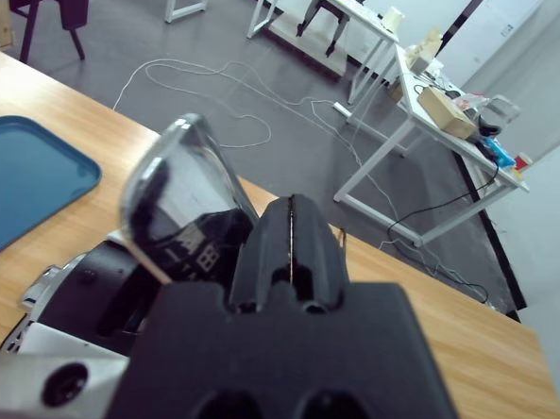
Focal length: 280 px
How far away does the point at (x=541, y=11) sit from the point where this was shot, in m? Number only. 3.060
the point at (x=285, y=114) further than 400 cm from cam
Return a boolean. false
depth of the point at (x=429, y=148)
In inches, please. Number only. 133.5
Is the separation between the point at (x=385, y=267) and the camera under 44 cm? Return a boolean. false
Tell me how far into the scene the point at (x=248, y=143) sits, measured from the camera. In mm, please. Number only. 1864
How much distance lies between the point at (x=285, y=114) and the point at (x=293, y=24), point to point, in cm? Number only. 205.9
